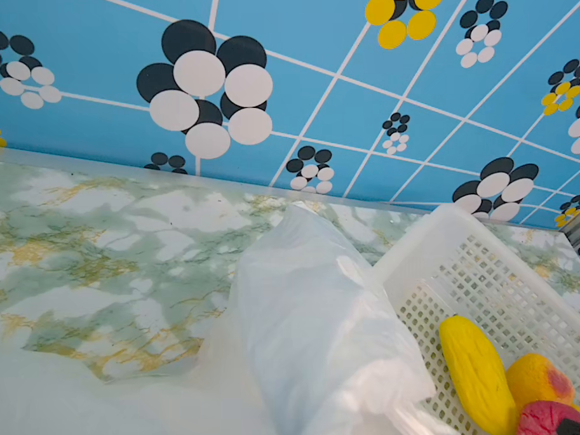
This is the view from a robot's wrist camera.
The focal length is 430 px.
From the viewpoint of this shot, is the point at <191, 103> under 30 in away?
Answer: yes
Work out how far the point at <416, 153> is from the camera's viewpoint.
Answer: approx. 24.1 in
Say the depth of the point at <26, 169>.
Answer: approx. 18.4 in
